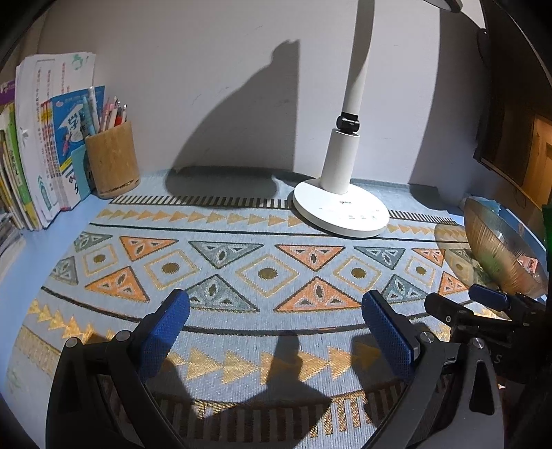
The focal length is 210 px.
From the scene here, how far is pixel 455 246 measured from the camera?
0.277 m

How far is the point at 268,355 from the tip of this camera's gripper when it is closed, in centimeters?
5.9

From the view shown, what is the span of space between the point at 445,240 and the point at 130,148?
0.585m

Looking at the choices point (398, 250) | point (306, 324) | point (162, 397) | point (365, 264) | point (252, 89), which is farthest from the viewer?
point (252, 89)

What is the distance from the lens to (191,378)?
0.374ft

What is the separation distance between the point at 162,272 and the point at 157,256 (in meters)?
0.026

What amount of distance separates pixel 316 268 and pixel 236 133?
0.889ft

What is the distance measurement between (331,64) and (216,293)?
380 millimetres

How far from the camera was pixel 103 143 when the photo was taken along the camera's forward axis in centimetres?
23.7

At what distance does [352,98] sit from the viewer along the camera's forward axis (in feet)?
0.815

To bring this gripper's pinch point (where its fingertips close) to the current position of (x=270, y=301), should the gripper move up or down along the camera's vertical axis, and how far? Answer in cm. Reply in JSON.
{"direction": "down", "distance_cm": 2.7}

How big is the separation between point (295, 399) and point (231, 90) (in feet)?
1.333

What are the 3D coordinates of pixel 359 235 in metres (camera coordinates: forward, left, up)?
(0.259, -0.112, -0.006)

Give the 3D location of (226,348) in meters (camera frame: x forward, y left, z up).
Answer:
(0.139, 0.036, -0.088)

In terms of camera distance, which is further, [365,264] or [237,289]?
[365,264]

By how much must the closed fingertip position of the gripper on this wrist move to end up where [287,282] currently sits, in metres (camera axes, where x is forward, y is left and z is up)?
(0.069, -0.013, -0.015)

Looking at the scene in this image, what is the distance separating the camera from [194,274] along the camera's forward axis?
0.194 meters

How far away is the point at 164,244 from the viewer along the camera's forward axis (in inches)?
8.69

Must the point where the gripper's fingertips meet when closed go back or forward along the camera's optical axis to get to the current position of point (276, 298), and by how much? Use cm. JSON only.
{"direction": "forward", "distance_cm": 5.2}

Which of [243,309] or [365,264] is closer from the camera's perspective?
[243,309]

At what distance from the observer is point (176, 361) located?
122 mm

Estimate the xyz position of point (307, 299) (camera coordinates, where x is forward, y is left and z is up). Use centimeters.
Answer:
(18.5, -3.1, -6.3)

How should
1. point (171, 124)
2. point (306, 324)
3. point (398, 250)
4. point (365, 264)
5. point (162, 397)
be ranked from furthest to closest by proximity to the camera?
point (171, 124)
point (398, 250)
point (365, 264)
point (306, 324)
point (162, 397)

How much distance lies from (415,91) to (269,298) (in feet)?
1.482

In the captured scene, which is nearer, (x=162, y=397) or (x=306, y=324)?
(x=162, y=397)

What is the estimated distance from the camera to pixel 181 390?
0.104m

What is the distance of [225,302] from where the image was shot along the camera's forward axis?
0.567 feet
